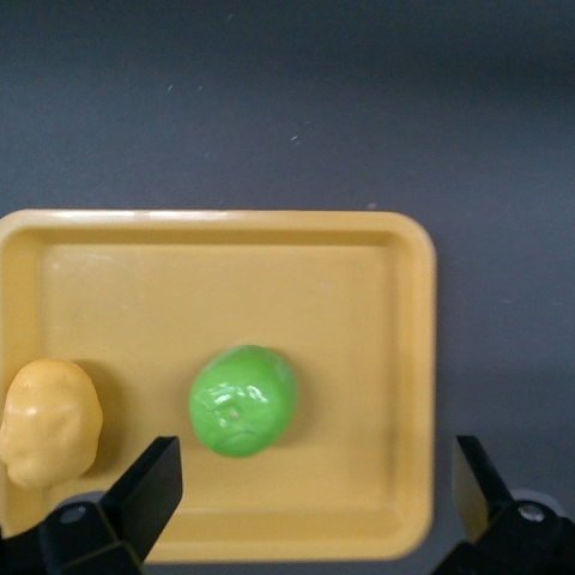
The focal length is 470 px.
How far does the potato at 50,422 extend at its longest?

9.2 centimeters

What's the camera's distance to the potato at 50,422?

32.1 centimeters

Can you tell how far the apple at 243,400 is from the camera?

30.9 centimeters

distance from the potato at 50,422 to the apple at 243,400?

14.0 centimeters

